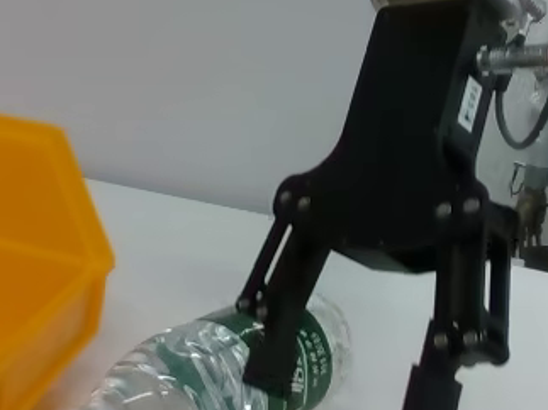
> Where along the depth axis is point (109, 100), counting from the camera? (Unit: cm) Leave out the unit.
81.0
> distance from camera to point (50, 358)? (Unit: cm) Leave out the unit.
43.5
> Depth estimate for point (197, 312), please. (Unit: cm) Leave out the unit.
59.9
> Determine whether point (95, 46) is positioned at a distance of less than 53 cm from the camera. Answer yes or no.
no
